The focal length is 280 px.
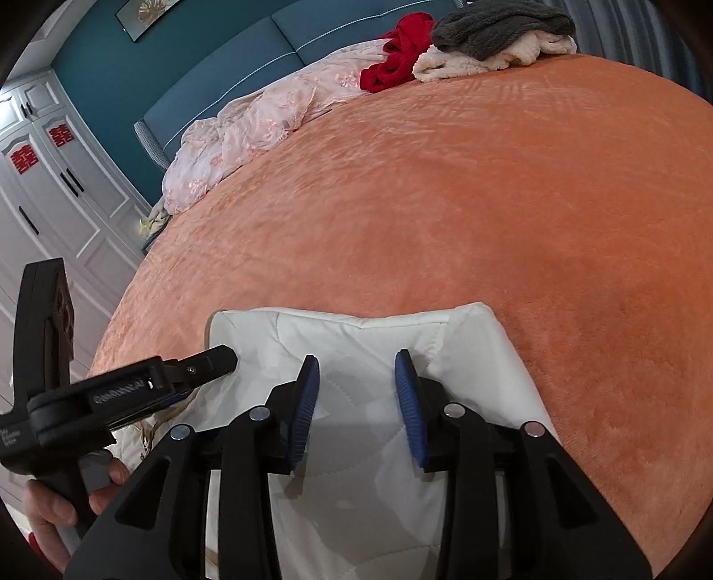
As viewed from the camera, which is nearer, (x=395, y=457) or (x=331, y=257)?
(x=395, y=457)

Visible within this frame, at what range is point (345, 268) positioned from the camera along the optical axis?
0.195 meters

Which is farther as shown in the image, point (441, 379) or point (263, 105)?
point (263, 105)

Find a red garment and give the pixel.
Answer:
(401,48)

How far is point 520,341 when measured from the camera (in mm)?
105

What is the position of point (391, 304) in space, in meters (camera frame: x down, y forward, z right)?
(0.008, 0.154, 0.020)

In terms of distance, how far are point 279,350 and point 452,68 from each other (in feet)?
2.389

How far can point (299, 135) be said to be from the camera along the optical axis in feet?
2.272

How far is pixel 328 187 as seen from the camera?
30.7 cm

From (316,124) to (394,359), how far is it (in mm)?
768

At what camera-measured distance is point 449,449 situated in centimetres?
6.5

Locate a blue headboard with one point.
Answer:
(250, 58)

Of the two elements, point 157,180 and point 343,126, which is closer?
point 343,126

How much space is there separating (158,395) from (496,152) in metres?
0.304

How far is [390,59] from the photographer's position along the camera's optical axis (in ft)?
2.118

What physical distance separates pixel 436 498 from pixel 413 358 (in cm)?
6.6

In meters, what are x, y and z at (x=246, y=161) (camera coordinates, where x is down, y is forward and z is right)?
(-0.450, 0.831, -0.383)

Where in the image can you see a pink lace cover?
(250, 133)

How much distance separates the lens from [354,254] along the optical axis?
201 mm

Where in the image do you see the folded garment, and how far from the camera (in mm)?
(356, 338), 145 mm

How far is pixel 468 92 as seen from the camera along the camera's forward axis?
1.200 feet
